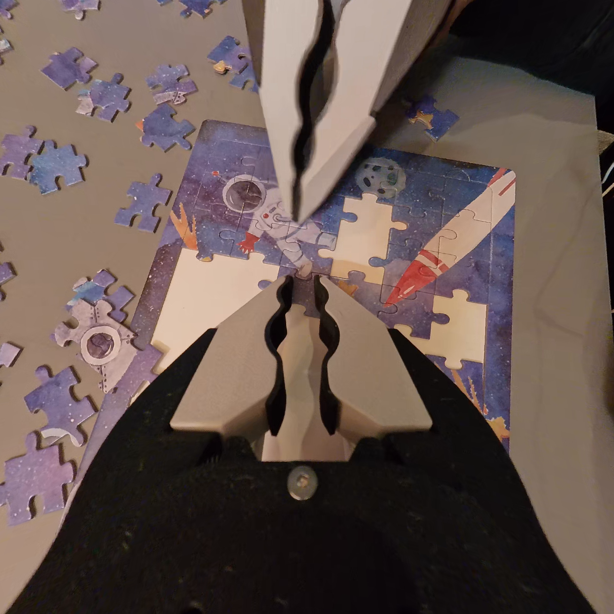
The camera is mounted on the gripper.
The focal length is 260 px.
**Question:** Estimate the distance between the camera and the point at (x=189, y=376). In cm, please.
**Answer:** 7.7

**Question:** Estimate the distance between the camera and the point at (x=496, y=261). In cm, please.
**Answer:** 15.9

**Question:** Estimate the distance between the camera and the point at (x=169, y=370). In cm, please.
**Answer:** 7.9

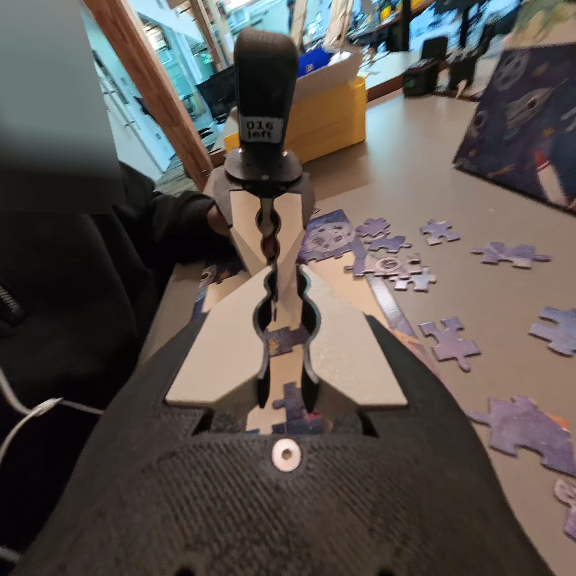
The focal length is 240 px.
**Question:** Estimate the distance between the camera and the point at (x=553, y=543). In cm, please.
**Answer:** 10.3

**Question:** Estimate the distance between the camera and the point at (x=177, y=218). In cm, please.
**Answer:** 36.2

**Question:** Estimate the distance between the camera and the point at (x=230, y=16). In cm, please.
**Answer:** 490.5

